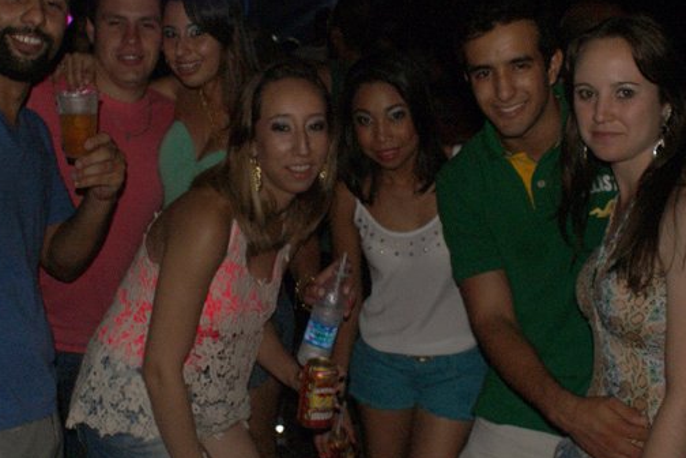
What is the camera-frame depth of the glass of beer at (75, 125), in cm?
140.0
